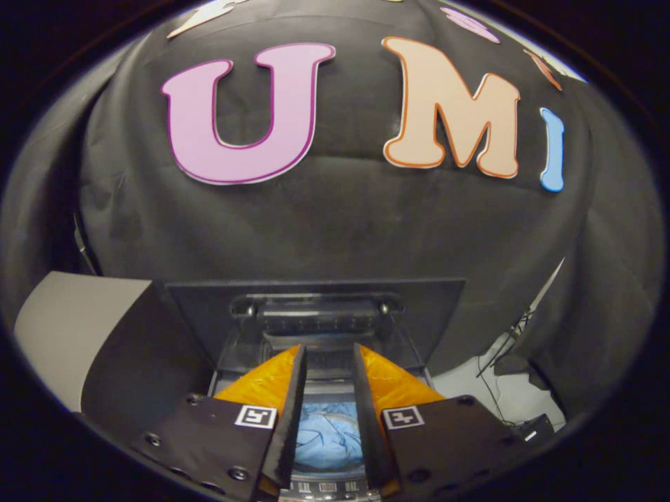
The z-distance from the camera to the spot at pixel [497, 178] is 35cm.
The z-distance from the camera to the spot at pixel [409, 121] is 27cm.
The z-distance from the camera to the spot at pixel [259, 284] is 22cm.
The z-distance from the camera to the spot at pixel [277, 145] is 31cm.
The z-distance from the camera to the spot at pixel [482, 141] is 30cm.
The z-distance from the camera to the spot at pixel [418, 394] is 8cm.
